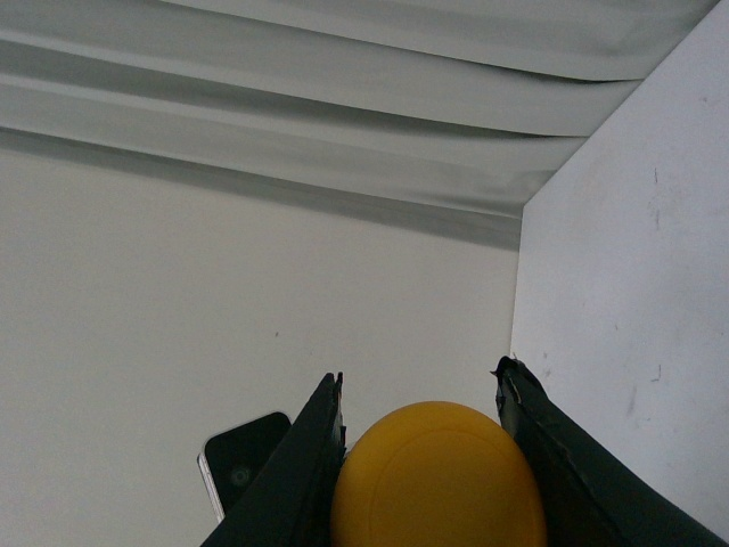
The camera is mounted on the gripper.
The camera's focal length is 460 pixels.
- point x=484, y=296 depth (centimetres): 84.3
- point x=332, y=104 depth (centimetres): 60.4
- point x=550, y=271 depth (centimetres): 70.2
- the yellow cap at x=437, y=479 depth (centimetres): 7.3
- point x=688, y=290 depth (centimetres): 40.6
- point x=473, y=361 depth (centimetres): 81.7
